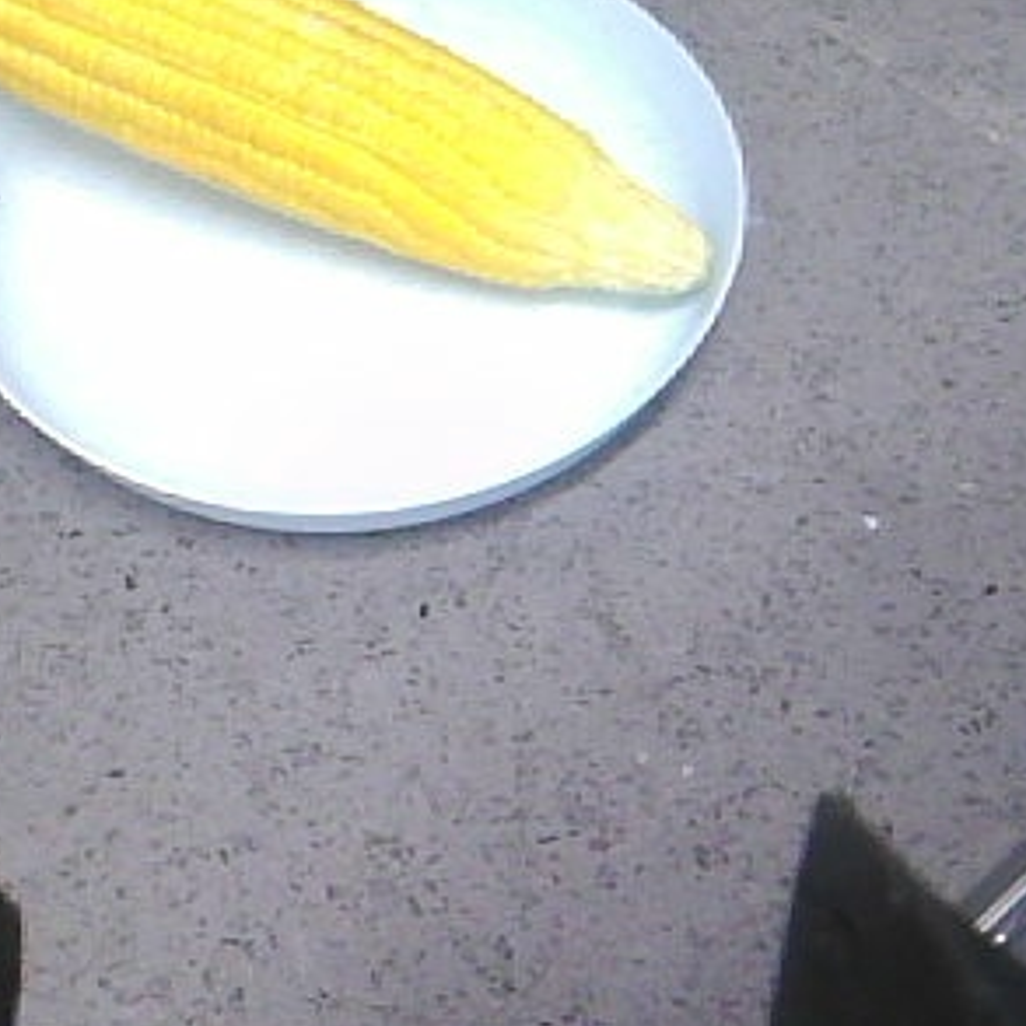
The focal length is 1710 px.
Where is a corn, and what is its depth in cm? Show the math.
Position in the image: (169, 40)
Edges: (280, 213), (369, 7)
Span in pixels = sqrt((369 - 280)^2 + (213 - 7)^2) = 224 px
Physical span ≈ 4.8 cm
Depth = focal length * physical span / span in pixels = 1710 * 4.8 / 224 = 36.6 cm
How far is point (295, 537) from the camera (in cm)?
36.2
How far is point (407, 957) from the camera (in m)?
0.31
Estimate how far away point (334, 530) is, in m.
0.35
